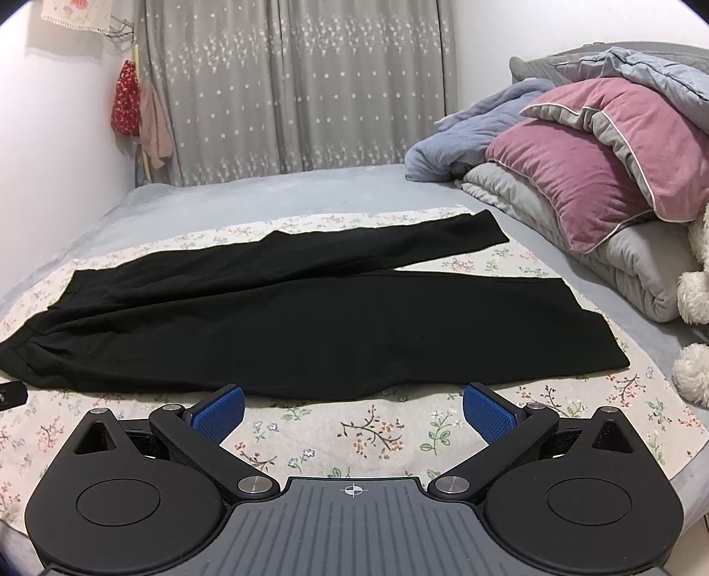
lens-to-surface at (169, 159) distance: 85.4in
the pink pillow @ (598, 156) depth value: 17.2in
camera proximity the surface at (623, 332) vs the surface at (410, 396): The surface at (410, 396)
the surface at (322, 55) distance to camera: 77.7in
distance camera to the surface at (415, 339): 14.1in
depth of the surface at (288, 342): 14.5in
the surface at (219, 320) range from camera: 16.5in
